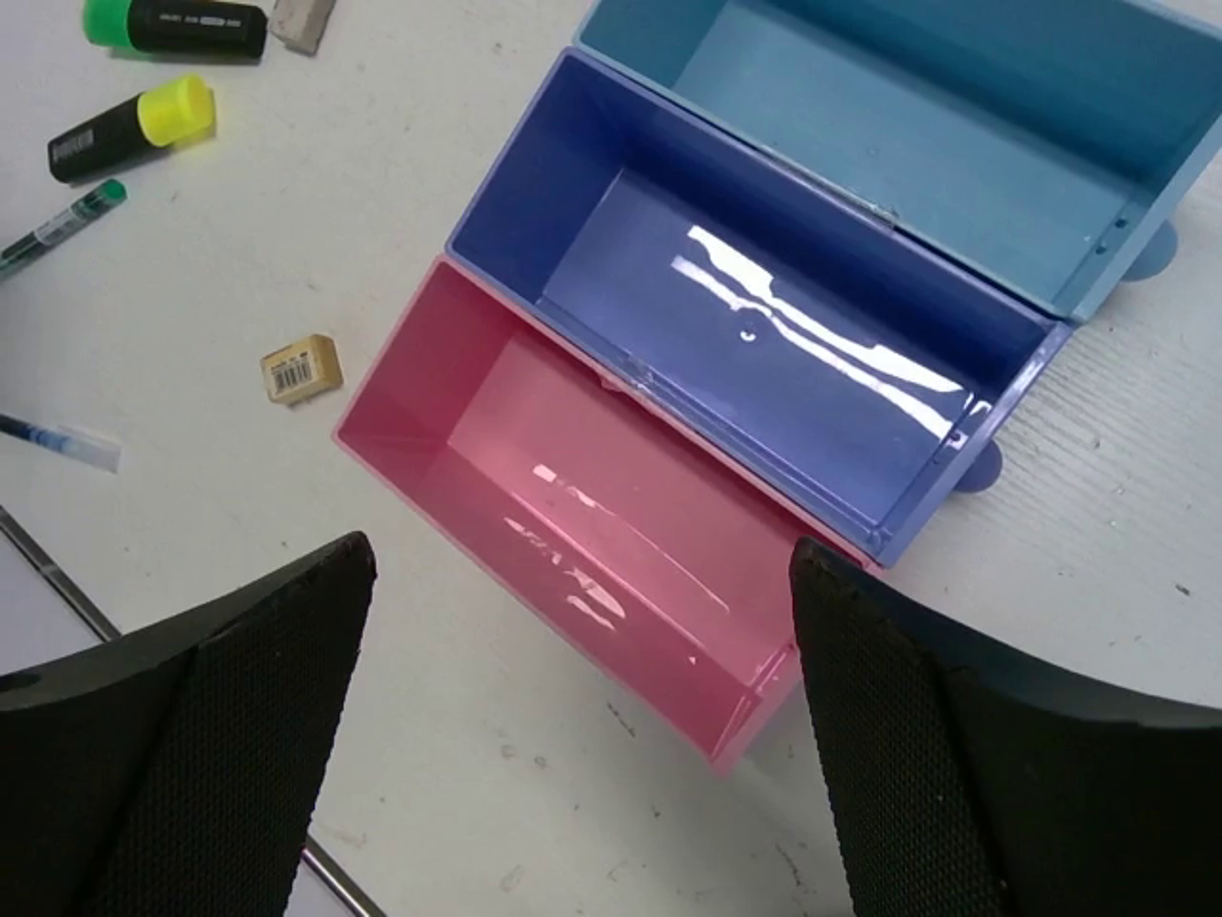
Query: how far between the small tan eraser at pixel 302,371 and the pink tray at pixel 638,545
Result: ~17.1 centimetres.
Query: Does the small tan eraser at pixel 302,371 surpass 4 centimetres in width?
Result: No.
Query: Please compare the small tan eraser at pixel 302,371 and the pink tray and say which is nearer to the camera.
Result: The pink tray.
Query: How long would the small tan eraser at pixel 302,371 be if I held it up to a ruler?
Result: ~3.5 centimetres.
